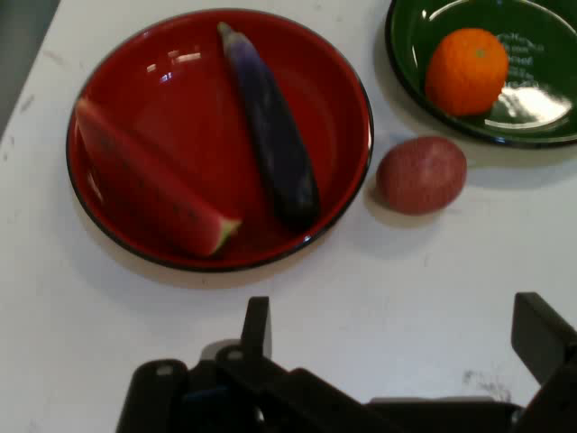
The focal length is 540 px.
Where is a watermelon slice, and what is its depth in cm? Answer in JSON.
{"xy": [132, 170], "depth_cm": 39.0}
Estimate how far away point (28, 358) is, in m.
0.400
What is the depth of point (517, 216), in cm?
43.9
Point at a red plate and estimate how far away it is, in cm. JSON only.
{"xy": [165, 85], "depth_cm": 49.6}
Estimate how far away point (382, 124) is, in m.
0.478
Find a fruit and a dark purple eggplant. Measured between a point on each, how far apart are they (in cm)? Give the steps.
Fruit: at (467, 69), depth ~ 43.9 cm
Dark purple eggplant: at (285, 166), depth ~ 41.9 cm
Difference across the image ~ 16.5 cm
Depth difference = 43.9 - 41.9 = 2.0 cm
Total distance = sqrt(difference across the image**2 + depth difference**2) = sqrt(16.5**2 + 2.0**2) = 16.6 cm
